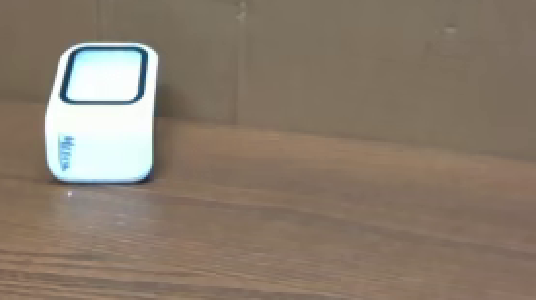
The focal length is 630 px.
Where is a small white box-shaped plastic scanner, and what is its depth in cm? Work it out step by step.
Location: (102, 106)
Edges: (47, 112), (153, 112)
Size in the image = 153 - 47 = 106 px
Physical size ≈ 8.7 cm
Distance from the camera = focal length × physical size / size in the image = 630 × 8.7 / 106 = 51.7 cm
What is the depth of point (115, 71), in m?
0.559
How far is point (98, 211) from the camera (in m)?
0.496
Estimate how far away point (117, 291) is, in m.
0.406
